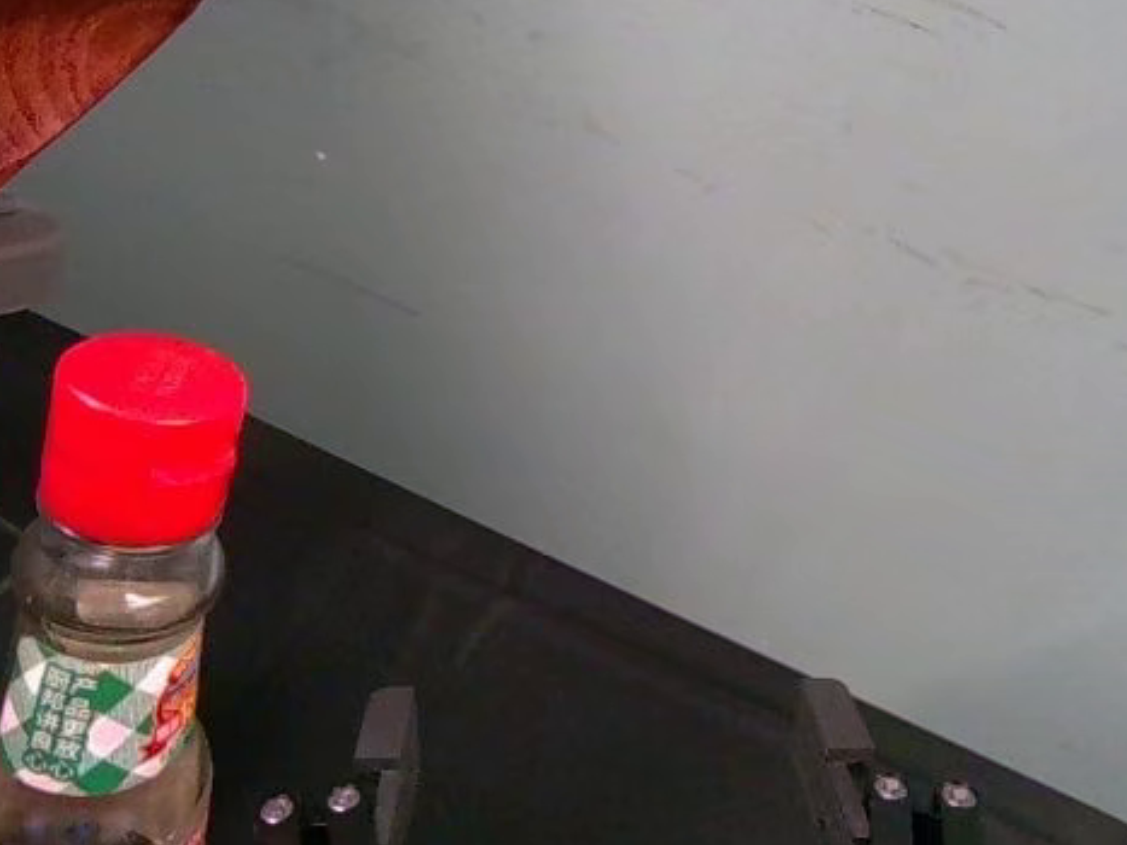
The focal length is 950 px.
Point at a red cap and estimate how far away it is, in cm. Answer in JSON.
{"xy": [143, 428], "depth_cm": 15.2}
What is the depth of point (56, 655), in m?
0.165
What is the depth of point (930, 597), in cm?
71.9
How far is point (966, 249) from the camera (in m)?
0.616
